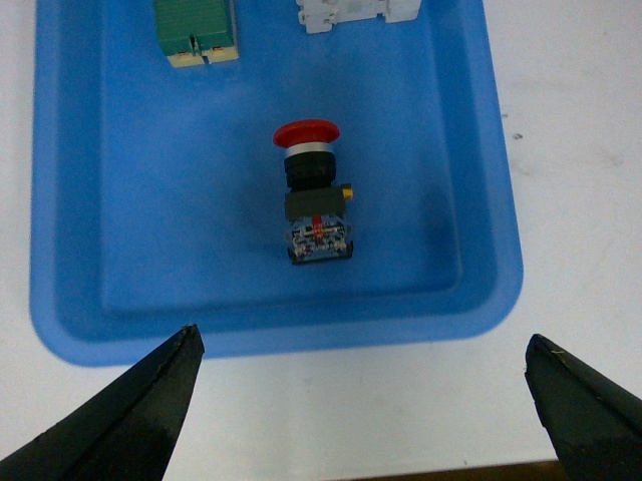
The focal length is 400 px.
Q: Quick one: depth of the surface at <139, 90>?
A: Roughly 0.262 metres.
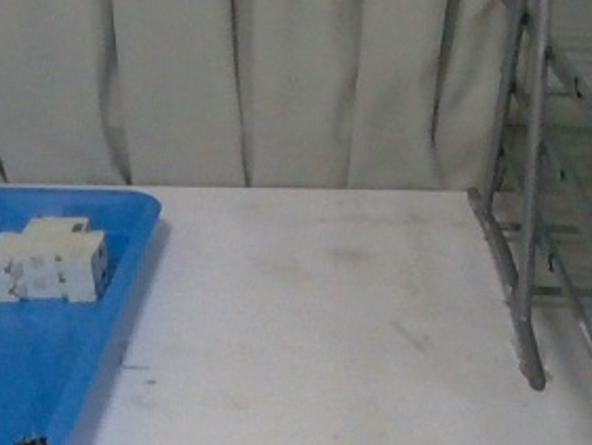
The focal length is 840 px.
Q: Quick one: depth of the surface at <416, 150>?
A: Roughly 0.745 metres.
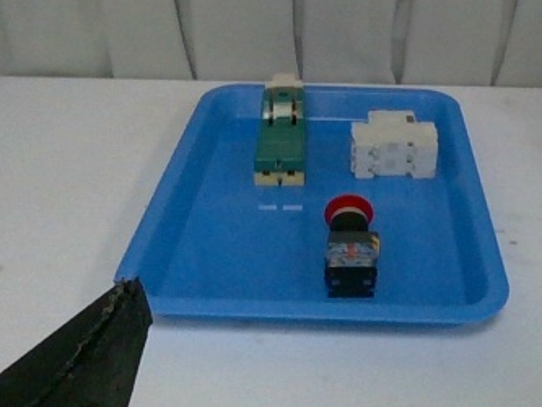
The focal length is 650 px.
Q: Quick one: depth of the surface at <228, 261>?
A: Roughly 0.513 metres.
